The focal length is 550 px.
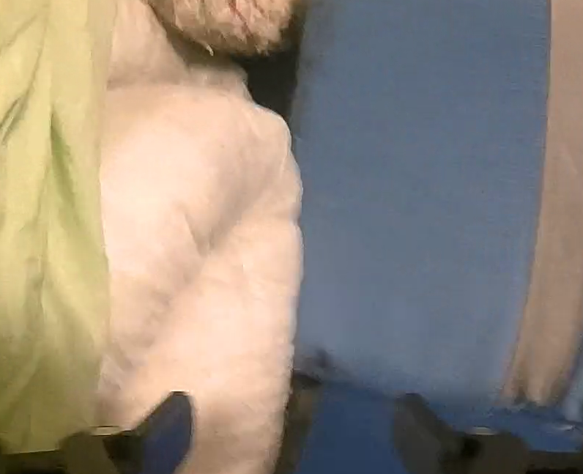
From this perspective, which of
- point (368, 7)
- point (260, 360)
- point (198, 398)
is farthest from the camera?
point (368, 7)

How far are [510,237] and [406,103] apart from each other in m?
0.098

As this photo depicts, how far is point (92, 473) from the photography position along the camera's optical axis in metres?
0.077

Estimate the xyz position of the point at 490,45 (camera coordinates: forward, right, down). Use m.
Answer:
(0.284, 0.115, -0.114)

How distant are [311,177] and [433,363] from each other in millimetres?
140

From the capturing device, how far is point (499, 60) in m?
0.284

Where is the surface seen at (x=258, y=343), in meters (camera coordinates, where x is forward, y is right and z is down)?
(0.257, -0.016, 0.051)

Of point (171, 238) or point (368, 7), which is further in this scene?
point (368, 7)

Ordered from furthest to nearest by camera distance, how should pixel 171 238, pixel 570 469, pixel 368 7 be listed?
pixel 368 7
pixel 171 238
pixel 570 469

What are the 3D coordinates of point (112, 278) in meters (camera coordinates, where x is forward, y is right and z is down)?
(0.167, -0.058, 0.013)

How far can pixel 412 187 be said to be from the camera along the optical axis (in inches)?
11.91

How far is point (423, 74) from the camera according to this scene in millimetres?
295

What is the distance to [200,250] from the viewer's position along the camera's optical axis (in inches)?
8.75

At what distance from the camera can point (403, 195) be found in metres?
0.304

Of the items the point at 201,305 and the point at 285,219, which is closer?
the point at 201,305

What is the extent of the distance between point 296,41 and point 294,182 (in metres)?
0.106

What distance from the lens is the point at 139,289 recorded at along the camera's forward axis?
17.9 cm

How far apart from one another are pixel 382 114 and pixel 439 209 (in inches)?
2.51

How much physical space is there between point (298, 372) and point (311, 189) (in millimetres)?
120

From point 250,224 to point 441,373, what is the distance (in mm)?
163

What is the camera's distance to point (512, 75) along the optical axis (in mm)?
283

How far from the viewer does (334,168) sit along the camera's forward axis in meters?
0.312

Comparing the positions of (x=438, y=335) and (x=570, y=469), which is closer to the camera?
(x=570, y=469)
